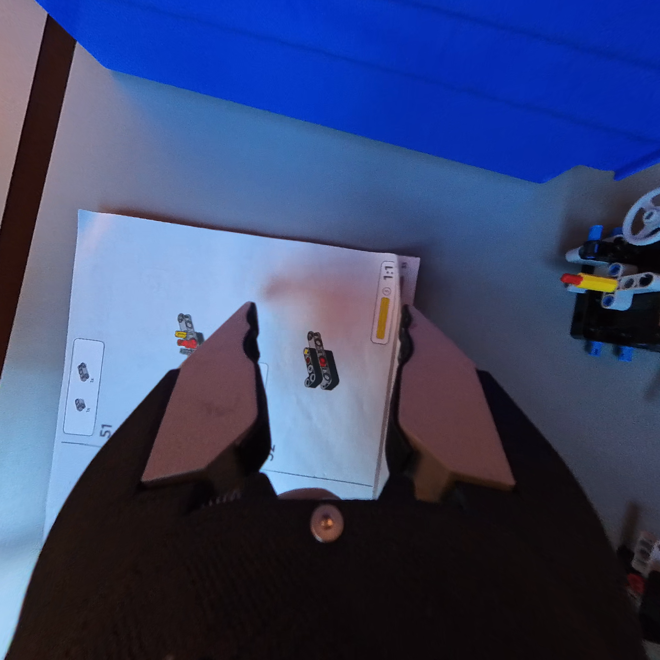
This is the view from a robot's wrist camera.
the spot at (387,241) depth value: 162 mm
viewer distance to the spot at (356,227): 162 mm
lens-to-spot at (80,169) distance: 164 mm
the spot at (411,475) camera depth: 71 mm
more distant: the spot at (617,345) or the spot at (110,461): The spot at (617,345)
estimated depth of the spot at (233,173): 163 mm
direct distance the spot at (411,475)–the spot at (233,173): 176 mm
